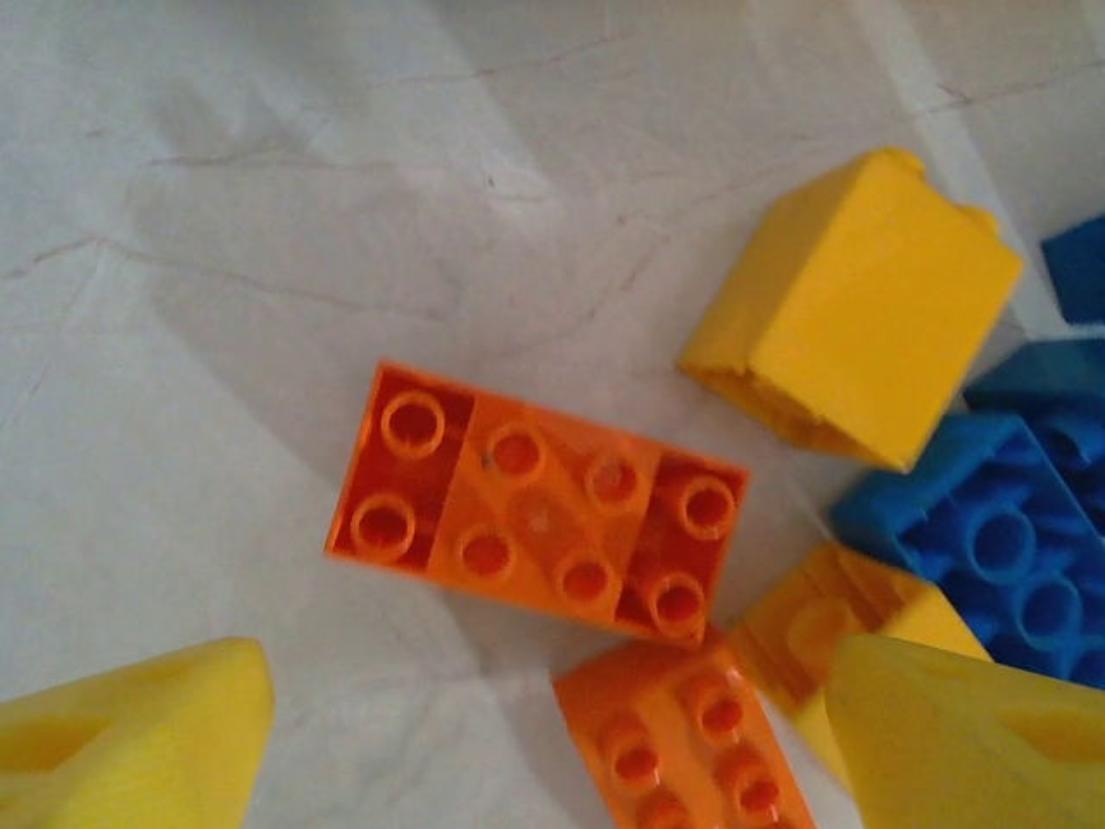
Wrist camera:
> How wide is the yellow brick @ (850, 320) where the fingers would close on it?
It's about 1.7in across.
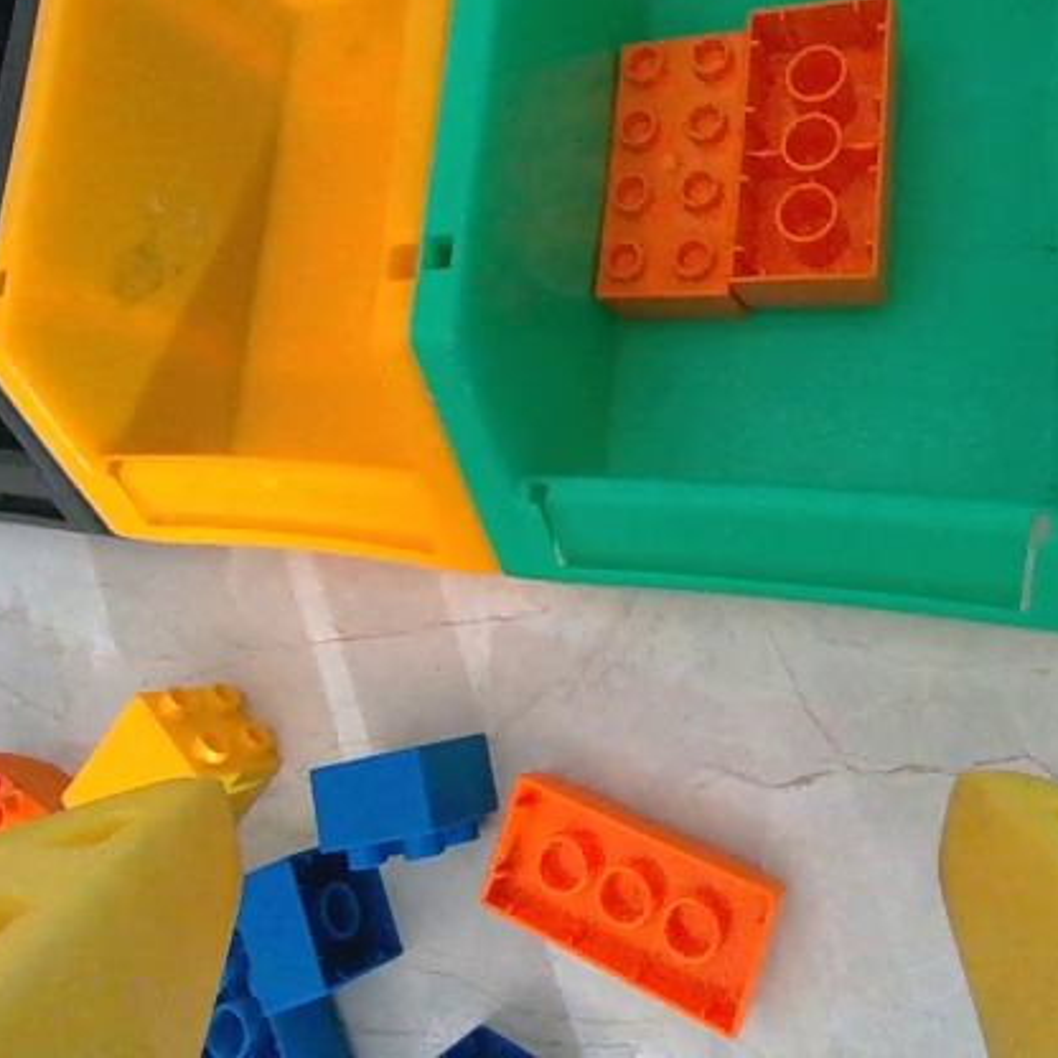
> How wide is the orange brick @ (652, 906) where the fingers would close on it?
It's about 1.3in across.
